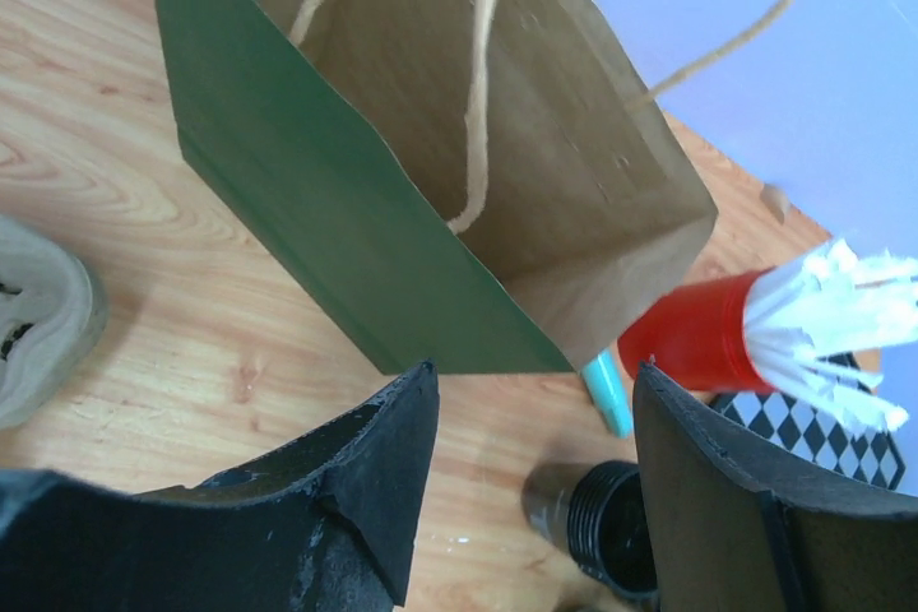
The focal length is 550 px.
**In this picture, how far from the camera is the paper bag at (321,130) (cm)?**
approx. 19.4cm

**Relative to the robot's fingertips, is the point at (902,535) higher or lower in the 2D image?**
lower

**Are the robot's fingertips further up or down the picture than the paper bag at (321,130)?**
down

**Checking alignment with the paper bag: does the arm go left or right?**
left

